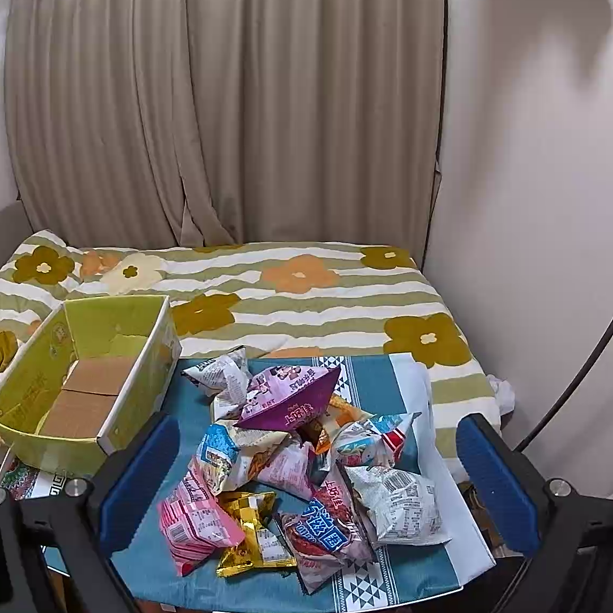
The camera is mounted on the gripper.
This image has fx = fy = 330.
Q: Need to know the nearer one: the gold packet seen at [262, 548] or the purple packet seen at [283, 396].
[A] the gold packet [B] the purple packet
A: [A] the gold packet
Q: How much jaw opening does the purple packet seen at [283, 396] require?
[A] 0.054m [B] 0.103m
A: [B] 0.103m
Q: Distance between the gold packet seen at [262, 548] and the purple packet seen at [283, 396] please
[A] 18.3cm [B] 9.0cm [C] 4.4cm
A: [A] 18.3cm
